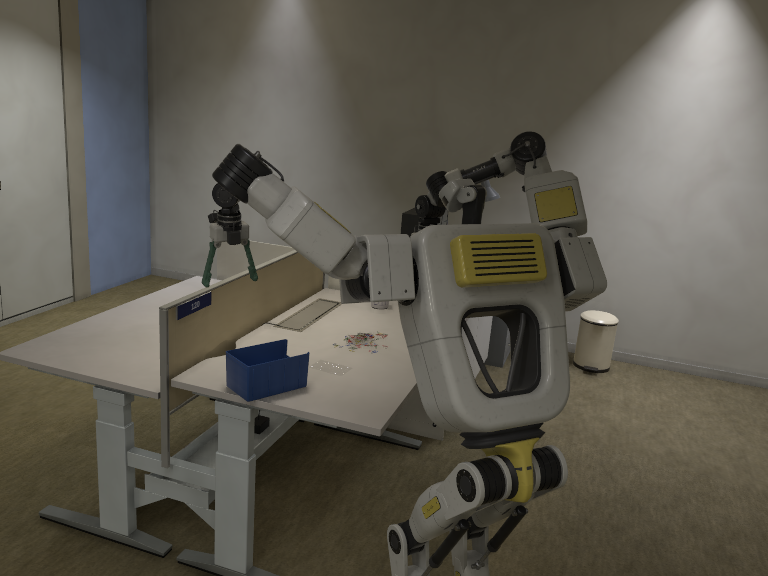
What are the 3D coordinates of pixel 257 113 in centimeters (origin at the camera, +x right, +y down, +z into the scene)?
(-99.0, -136.5, 533.5)

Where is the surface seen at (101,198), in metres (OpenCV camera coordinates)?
(-2.196, -0.696, 5.300)

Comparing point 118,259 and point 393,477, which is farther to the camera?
point 118,259

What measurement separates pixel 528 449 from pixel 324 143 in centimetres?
398.2

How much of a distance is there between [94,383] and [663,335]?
3.770 meters

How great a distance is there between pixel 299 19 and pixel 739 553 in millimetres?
4341

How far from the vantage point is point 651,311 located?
15.496 ft

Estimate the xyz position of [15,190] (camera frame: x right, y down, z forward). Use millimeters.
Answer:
(-2439, -645, 4513)

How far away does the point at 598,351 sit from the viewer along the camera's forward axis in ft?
15.010

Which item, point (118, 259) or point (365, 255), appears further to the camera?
point (118, 259)

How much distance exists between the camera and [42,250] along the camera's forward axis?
189.49 inches

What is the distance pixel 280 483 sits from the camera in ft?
10.030

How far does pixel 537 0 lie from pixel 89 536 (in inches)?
158.30

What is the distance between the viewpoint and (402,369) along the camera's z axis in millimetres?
2524

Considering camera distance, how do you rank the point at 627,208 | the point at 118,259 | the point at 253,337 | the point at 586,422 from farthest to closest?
the point at 118,259, the point at 627,208, the point at 586,422, the point at 253,337

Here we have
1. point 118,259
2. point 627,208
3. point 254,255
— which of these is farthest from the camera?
point 118,259

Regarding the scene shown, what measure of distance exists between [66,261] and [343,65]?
250.8cm

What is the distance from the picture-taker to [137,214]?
18.818 ft

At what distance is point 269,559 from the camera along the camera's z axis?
2566mm

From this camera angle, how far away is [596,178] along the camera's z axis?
463.2cm

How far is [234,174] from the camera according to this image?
4.854 feet

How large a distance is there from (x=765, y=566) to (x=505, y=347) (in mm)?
2068

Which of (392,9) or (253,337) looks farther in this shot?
(392,9)
